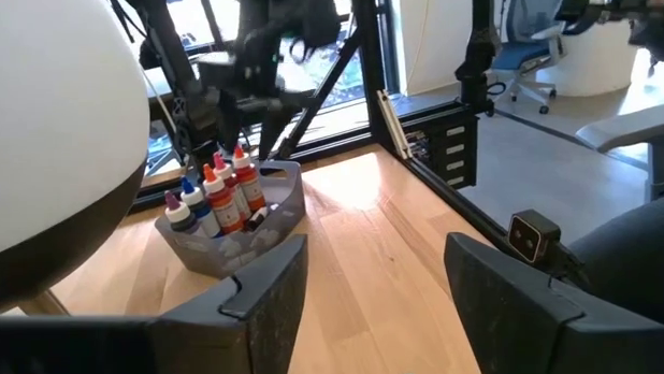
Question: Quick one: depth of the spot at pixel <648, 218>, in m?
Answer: 0.588 meters

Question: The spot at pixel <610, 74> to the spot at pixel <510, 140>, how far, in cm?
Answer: 113.1 centimeters

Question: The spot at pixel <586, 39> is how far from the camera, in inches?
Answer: 106.5 inches

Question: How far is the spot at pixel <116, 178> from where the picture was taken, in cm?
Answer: 16.1 centimeters

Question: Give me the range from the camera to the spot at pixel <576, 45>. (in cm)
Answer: 276.8 centimeters

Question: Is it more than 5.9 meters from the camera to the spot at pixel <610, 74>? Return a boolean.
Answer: false

